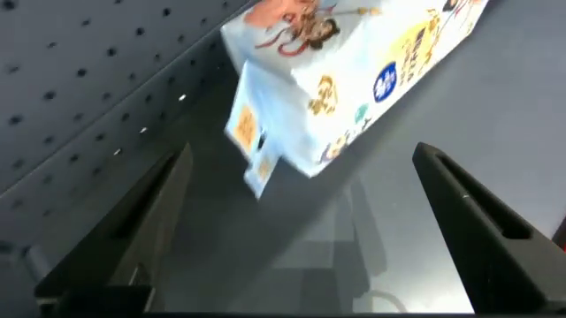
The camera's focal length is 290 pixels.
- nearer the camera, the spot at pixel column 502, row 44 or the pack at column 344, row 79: pack at column 344, row 79
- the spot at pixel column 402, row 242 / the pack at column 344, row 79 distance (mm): 120
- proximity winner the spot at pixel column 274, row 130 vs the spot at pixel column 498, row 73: spot at pixel column 274, row 130
